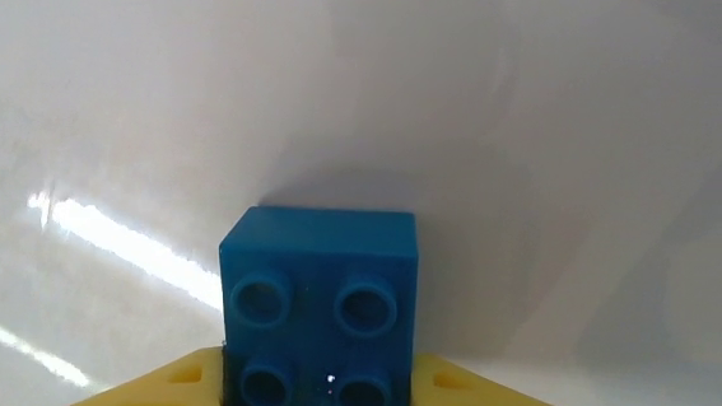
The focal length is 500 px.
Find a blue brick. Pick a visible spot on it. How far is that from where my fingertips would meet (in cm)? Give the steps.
Where the fingertips would meet: at (319, 378), depth ≈ 9.4 cm
Blue brick: at (318, 283), depth ≈ 7.7 cm
Forward = object depth − fingertip depth = 7.7 − 9.4 = -1.7 cm
Right of the fingertips ≈ 0.0 cm
Down from the fingertips ≈ -2.1 cm
Distance = √(forward² + right² + down²) = √((-1.7)² + 0.0² + (-2.1)²) = 2.7 cm
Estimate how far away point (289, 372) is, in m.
0.080
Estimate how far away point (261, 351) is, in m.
0.081
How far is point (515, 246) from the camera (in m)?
0.091
